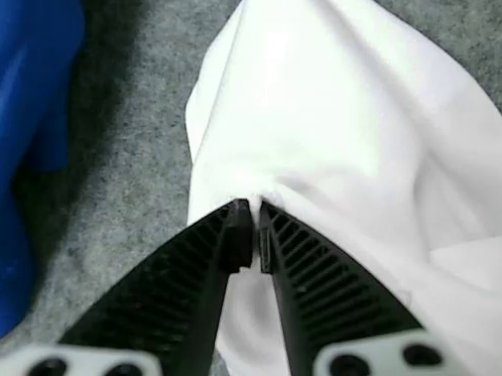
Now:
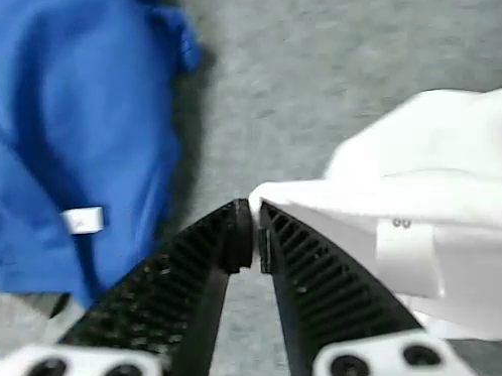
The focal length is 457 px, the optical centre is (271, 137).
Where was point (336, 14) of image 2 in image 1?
out of view
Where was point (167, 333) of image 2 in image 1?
on the gripper
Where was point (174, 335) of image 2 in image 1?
on the gripper
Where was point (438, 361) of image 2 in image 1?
on the gripper
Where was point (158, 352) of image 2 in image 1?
on the gripper
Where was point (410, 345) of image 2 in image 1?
on the gripper
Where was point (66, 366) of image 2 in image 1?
on the gripper
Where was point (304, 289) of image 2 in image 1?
on the gripper
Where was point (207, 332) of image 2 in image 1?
on the gripper
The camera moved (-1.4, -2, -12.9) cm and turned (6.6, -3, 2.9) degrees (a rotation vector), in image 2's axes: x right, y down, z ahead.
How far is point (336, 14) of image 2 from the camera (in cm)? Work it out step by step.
In image 1: out of view, so can't triangulate
Depth ≈ 28.5 cm
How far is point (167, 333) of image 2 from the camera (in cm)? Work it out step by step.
In image 1: it moves with the camera, so can't triangulate
Depth ≈ 8.1 cm
